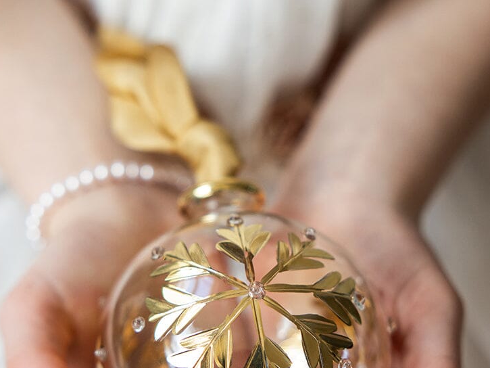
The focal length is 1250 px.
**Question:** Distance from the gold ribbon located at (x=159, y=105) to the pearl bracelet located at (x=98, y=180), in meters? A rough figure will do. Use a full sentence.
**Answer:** The actual distance between the pearl bracelet located at (x=98, y=180) and the gold ribbon located at (x=159, y=105) is close to 0.03 m.

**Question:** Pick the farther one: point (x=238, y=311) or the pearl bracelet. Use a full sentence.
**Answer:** Of the pair point (x=238, y=311) and the pearl bracelet, the one farther out is the pearl bracelet.

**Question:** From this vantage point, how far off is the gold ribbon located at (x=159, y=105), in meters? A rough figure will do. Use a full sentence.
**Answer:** The gold ribbon located at (x=159, y=105) sits 0.41 m from the camera.

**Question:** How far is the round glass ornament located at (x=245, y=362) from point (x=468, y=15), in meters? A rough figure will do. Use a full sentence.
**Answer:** The direct distance between the round glass ornament located at (x=245, y=362) and point (x=468, y=15) works out to 0.19 m.

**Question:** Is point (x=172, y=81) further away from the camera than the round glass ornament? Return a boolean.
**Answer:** True

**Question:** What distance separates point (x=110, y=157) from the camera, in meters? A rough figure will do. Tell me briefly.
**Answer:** The z-distance from the camera to point (x=110, y=157) is 0.42 m.

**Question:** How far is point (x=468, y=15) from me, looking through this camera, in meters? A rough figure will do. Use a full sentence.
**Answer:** From where the picture was taken, point (x=468, y=15) is about 0.44 m away.

